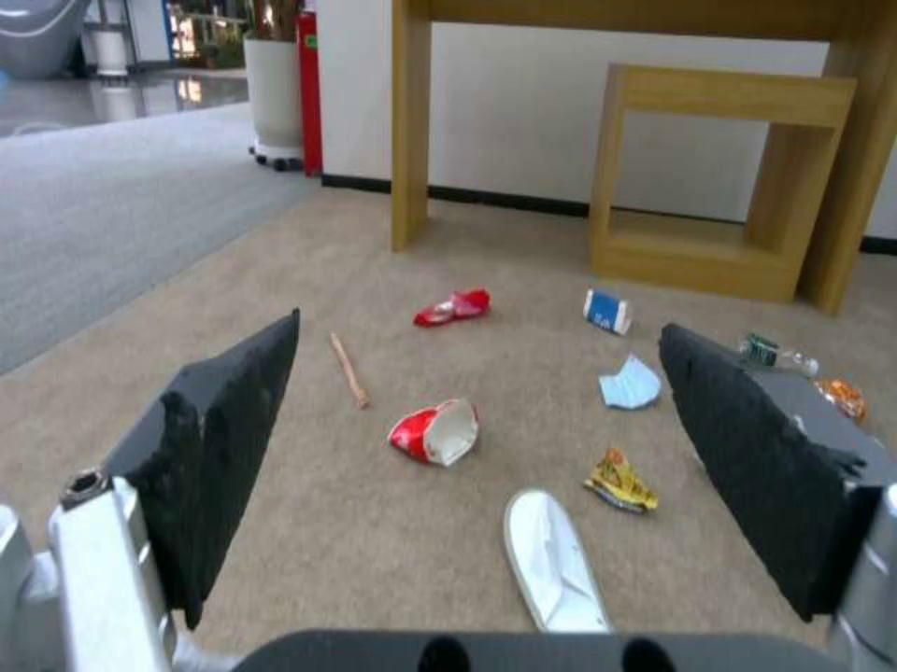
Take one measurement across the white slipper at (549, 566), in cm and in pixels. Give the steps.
Real size: about 10.1 cm
Edges: (517, 579), (584, 554)
Apparent size = sqrt((584 - 517)^2 + (579 - 554)^2) = 72 px
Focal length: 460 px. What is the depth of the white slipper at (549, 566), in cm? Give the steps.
Distance = focal length * real size / apparent size = 460 * 10.1 / 72 = 64.5 cm
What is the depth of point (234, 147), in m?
2.883
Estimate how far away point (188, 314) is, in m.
1.157
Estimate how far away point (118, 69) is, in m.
5.499
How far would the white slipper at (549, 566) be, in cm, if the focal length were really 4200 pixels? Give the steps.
Distance = focal length * real size / apparent size = 4200 * 10.1 / 72 = 589.2 cm
